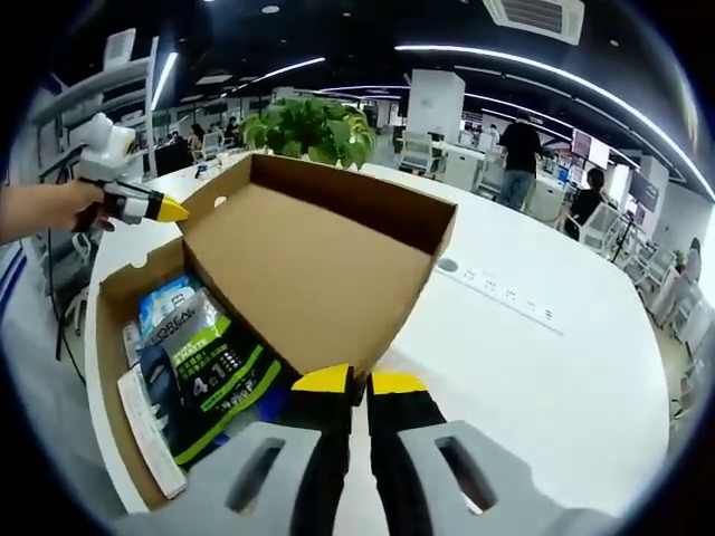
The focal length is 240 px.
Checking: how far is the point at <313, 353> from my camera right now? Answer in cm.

14.9 cm

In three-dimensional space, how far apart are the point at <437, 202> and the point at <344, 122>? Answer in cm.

47.8 cm

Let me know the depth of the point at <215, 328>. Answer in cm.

17.9 cm

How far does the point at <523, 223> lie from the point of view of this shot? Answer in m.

0.634 m

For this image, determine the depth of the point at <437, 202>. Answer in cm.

18.6 cm

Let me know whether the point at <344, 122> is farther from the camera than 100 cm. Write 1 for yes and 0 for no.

0

